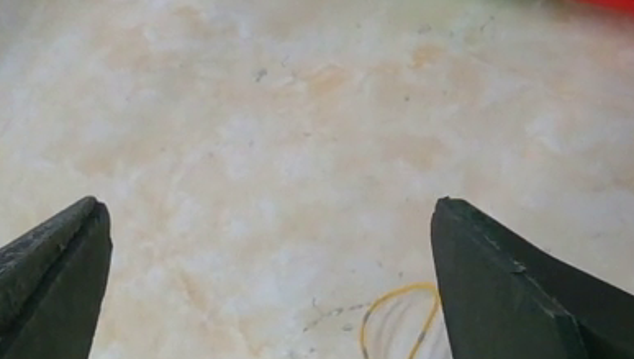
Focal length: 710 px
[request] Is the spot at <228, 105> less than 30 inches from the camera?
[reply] Yes
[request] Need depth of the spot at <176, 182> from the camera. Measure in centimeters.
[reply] Close to 34.6 centimeters.
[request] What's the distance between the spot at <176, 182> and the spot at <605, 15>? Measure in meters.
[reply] Close to 0.207 meters.
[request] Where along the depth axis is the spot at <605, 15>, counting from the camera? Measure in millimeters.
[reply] Close to 285 millimeters.
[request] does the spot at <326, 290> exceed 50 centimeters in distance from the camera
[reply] No
